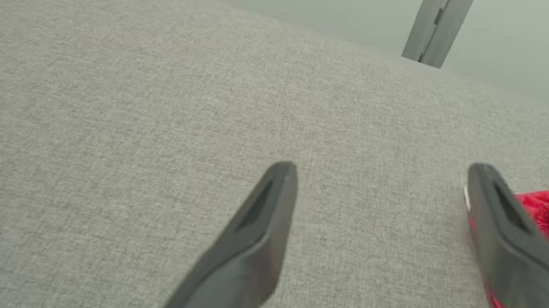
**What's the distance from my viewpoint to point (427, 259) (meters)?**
0.206 meters

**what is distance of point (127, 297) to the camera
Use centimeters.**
17.8 centimeters

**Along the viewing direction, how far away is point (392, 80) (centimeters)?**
35.3 centimeters

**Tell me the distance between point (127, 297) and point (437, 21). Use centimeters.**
63.5 centimeters

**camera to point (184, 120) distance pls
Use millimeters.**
259 millimeters

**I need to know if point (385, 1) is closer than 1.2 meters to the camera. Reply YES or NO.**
YES

